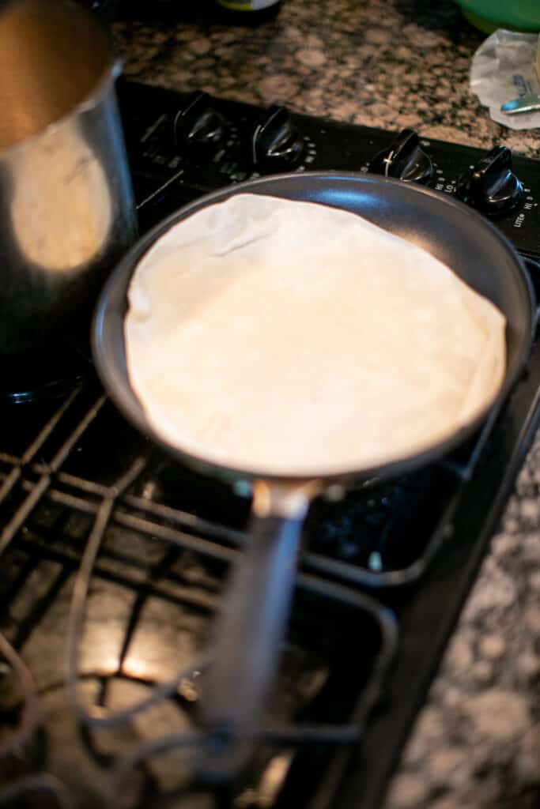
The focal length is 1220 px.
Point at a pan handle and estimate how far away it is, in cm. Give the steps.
Position in the image: (251, 631)
Opposite edges: (215, 784), (285, 485)
Apparent size = √((285 − 215)² + (784 − 485)²) = 307 px
Real size ≈ 15.6 cm
Distance = focal length × real size / apparent size = 1220 × 15.6 / 307 = 62.0 cm
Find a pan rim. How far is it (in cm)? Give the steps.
Position in the image: (330, 478)
Opposite edges: (94, 339), (531, 336)
Apparent size = √((531 − 94)² + (339 − 336)²) = 437 px
Real size ≈ 26.0 cm
Distance = focal length × real size / apparent size = 1220 × 26.0 / 437 = 72.6 cm
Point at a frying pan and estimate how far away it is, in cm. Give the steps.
Position in the image: (292, 493)
Opposite edges: (199, 774), (403, 187)
Apparent size = √((403 − 199)² + (774 − 187)²) = 621 px
Real size ≈ 34.9 cm
Distance = focal length × real size / apparent size = 1220 × 34.9 / 621 = 68.6 cm
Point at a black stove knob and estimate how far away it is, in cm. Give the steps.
Position in the image: (491, 182)
Opposite edges: (474, 206), (511, 152)
Apparent size = √((511 − 474)² + (206 − 152)²) = 65 px
Real size ≈ 4.8 cm
Distance = focal length × real size / apparent size = 1220 × 4.8 / 65 = 90.1 cm
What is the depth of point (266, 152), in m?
0.941
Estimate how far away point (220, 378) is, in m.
0.777
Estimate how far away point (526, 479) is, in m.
0.769
